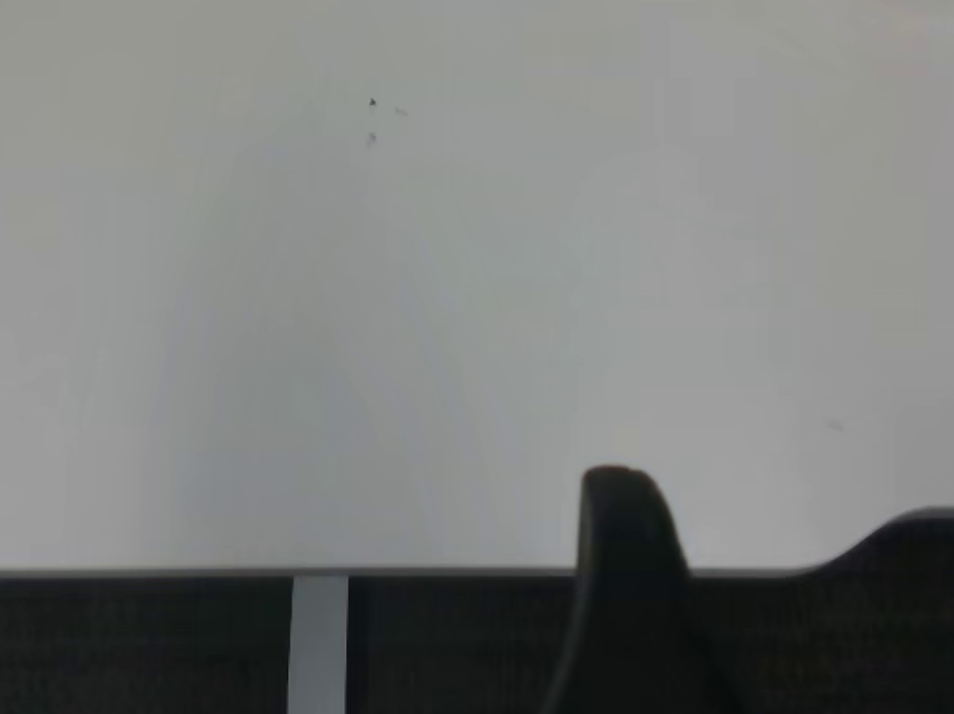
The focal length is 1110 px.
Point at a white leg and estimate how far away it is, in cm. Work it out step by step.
Pixel: (318, 660)
Endpoints: (290, 645), (345, 646)
Size in the image = sqrt((345 - 290)**2 + (646 - 645)**2) = 55 px
True size ~ 6.2 cm
Depth = focal length * true size / size in the image = 1110 * 6.2 / 55 = 125.1 cm
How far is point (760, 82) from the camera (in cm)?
55.9
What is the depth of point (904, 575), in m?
1.293
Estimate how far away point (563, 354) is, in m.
0.499
